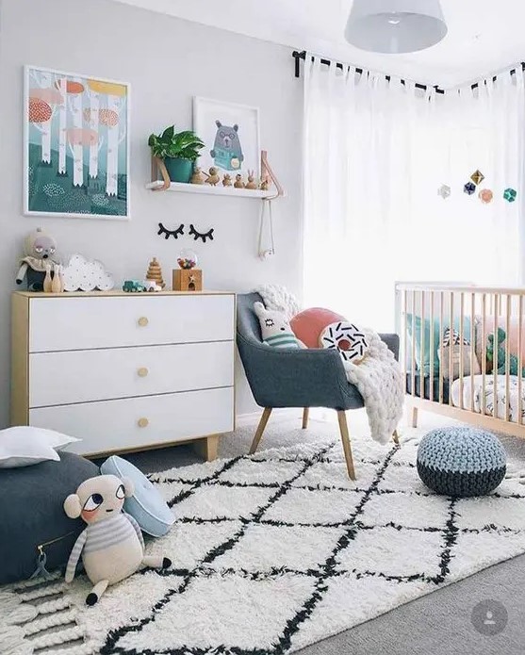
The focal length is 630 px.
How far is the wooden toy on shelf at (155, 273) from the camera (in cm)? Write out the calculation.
Edges: (154, 257), (162, 288)
Physical span ≈ 15.4 cm
Span in the image = √((162 − 154)² + (288 − 257)²) = 32 px
Depth = focal length × physical span / span in the image = 630 × 15.4 / 32 = 303.2 cm
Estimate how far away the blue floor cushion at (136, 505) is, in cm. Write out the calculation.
Edges: (107, 458), (167, 532)
Physical span ≈ 30.6 cm
Span in the image = √((167 − 107)² + (532 − 458)²) = 95 px
Depth = focal length × physical span / span in the image = 630 × 30.6 / 95 = 202.9 cm
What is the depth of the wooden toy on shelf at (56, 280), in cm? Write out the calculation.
Edges: (57, 264), (57, 293)
Physical span ≈ 11.9 cm
Span in the image = 293 − 264 = 29 px
Depth = focal length × physical span / span in the image = 630 × 11.9 / 29 = 258.5 cm
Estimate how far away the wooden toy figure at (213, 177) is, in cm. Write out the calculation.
Edges: (213, 166), (213, 185)
Physical span ≈ 9.9 cm
Span in the image = 185 − 166 = 19 px
Depth = focal length × physical span / span in the image = 630 × 9.9 / 19 = 328.3 cm
